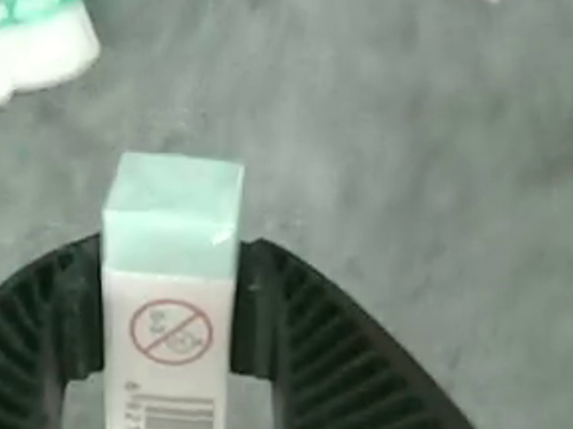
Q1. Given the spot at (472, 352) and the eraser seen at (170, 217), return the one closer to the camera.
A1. The eraser seen at (170, 217).

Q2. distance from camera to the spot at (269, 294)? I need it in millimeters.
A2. Close to 122 mm.

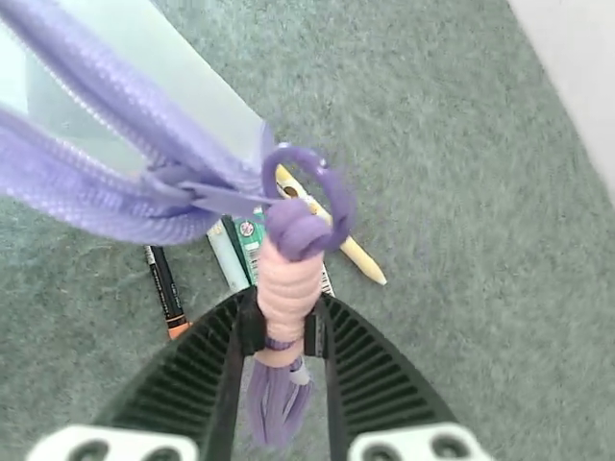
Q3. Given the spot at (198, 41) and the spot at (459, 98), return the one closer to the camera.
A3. The spot at (198, 41).

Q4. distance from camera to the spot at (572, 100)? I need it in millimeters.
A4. Close to 398 mm.

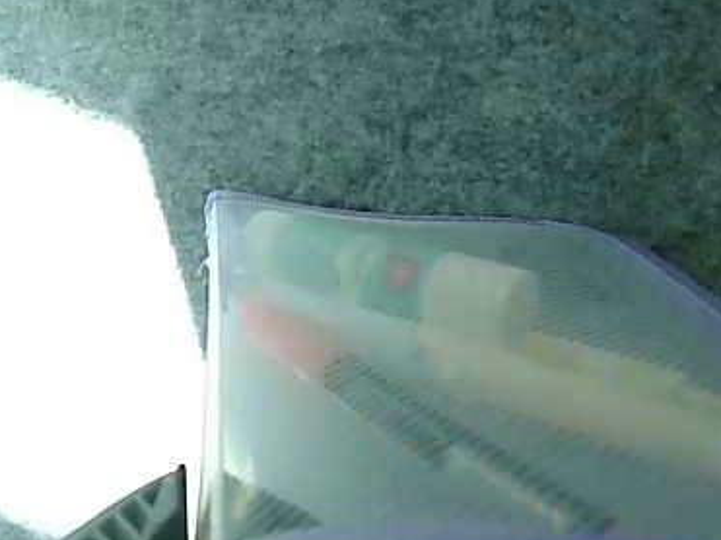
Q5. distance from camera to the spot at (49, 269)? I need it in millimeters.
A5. Close to 278 mm.

